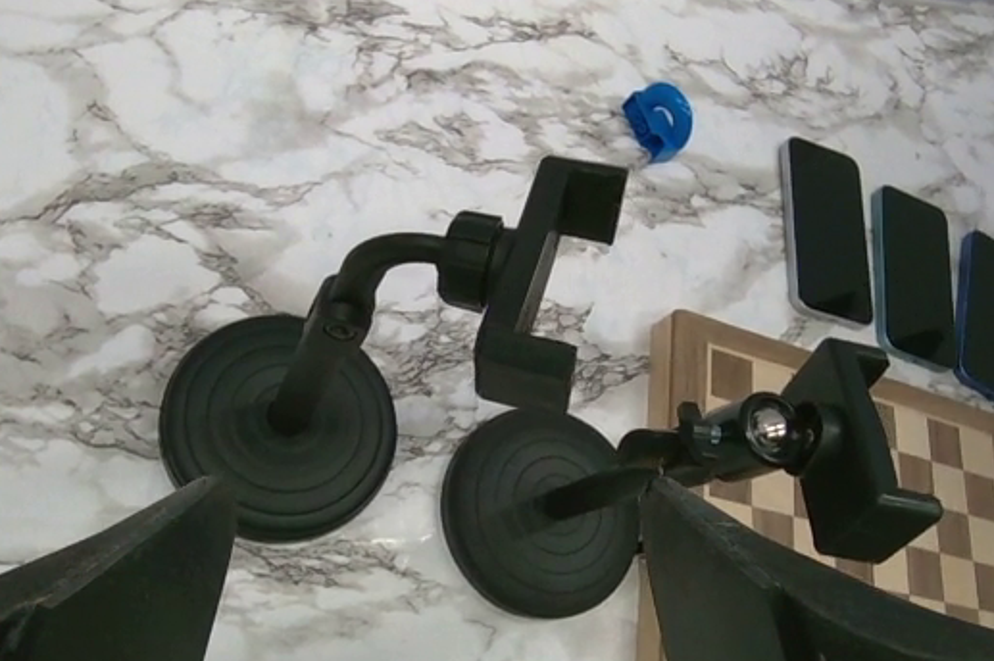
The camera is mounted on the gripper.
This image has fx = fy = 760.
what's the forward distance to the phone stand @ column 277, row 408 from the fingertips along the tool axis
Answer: Estimated 13.3 centimeters.
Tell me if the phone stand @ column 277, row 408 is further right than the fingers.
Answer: no
